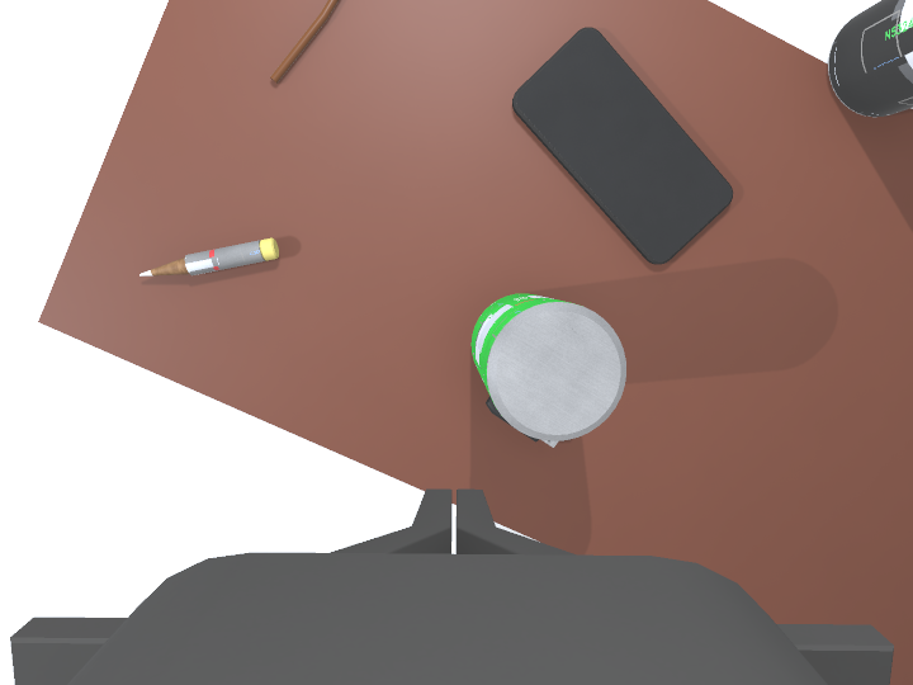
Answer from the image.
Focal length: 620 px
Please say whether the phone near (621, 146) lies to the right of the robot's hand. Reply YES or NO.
YES

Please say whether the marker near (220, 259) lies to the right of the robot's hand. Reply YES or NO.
NO

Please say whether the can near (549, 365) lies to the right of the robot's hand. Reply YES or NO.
YES

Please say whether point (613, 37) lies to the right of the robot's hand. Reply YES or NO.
YES

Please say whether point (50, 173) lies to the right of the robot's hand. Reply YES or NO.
NO

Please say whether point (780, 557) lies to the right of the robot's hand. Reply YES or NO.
YES

